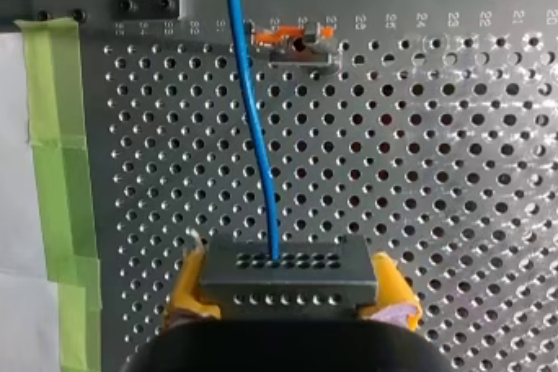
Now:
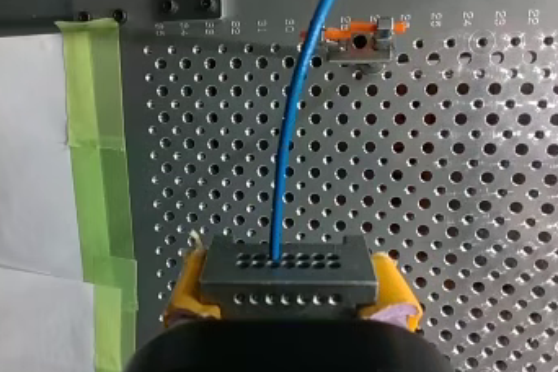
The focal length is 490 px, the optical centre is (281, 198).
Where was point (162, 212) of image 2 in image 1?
[124, 211]
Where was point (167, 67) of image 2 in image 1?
[127, 67]
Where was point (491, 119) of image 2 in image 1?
[445, 120]
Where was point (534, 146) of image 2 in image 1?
[487, 145]
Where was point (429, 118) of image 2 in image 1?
[386, 118]
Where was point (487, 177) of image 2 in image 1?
[442, 176]
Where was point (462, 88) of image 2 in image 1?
[417, 89]
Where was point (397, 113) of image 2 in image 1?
[354, 113]
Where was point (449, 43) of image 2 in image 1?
[404, 44]
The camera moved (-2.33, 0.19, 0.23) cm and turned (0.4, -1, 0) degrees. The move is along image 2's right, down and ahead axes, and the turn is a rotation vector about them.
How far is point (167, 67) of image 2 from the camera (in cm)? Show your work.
Match in image 1: (127, 67)
Lens distortion: small
Without the rotation = (127, 67) rotated by (-0.4, 1, 0) degrees = (137, 71)
Parallax in x = 137 − 167 = -30 px
Pixels from centre = 137 − 281 = -144 px
Depth = (focal length × move right − pixels from centre × move ahead) / parallax = (490 × (-2.33) − (-144) × 0.23) / (-30) = (-1141.7 − (-33.12)) / (-30) = -1108.58 / (-30) = 37.0 cm
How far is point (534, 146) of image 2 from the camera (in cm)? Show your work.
Match in image 1: (487, 145)
Lens distortion: small
Without the rotation = (487, 145) rotated by (-0.4, 1, 0) degrees = (497, 148)
Parallax in x = 497 − 534 = -37 px
Pixels from centre = 497 − 281 = 216 px
Depth = (focal length × move right − pixels from centre × move ahead) / parallax = (490 × (-2.33) − 216 × 0.23) / (-37) = (-1141.7 − 49.68) / (-37) = -1191.38 / (-37) = 32.2 cm
